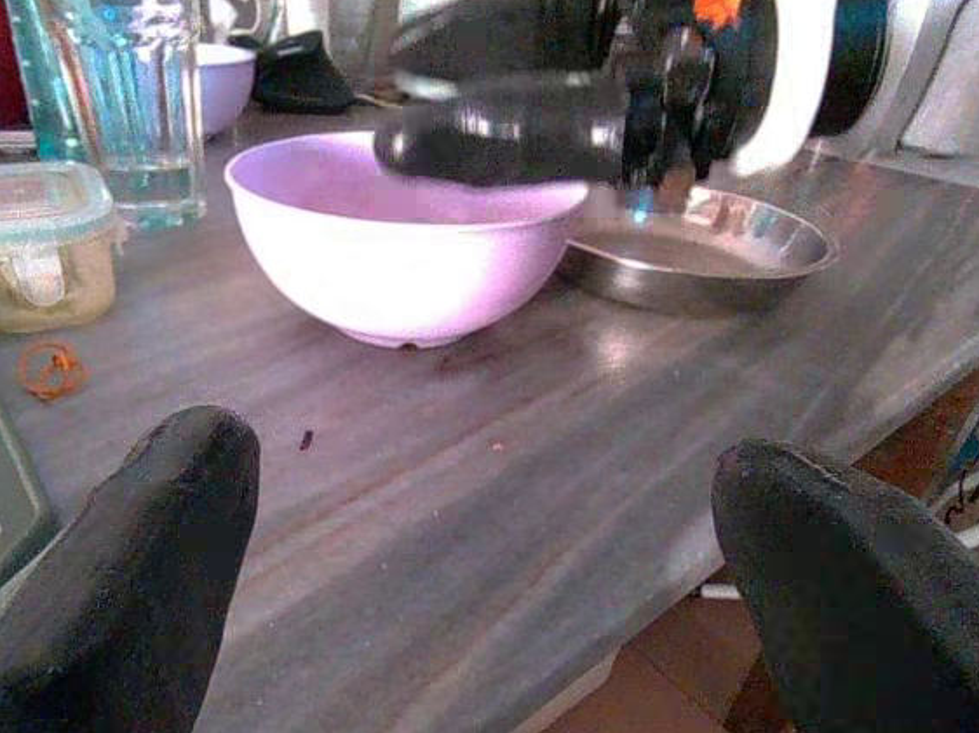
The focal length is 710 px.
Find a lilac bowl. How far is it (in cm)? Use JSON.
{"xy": [398, 260], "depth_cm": 23.4}
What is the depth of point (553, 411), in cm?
26.7
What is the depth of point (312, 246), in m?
0.24
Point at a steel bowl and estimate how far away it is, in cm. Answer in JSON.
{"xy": [727, 255], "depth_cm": 40.1}
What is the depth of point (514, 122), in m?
0.18
